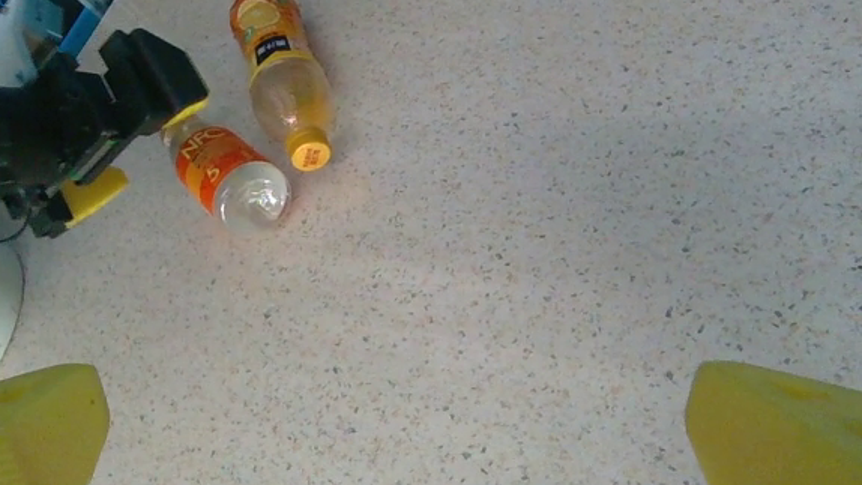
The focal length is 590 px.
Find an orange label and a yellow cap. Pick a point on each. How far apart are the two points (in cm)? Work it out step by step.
Orange label: at (213, 152), depth ≈ 42.9 cm
Yellow cap: at (308, 146), depth ≈ 41.7 cm
Difference across the image ≈ 7.1 cm
Depth difference = 42.9 - 41.7 = 1.2 cm
Total distance = sqrt(difference across the image^2 + depth difference^2) = sqrt(7.1^2 + 1.2^2) = 7.2 cm
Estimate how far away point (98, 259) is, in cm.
52.2
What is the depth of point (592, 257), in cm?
33.2
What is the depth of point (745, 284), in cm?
29.2
